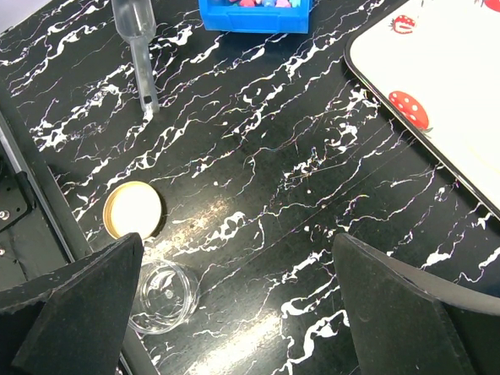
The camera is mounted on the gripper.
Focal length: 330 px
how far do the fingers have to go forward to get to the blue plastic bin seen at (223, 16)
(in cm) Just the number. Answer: 41.2
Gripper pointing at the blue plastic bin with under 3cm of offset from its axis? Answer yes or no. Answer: No.
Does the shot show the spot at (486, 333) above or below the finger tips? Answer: Below.
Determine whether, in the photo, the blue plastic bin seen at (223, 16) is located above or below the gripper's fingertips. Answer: Above.
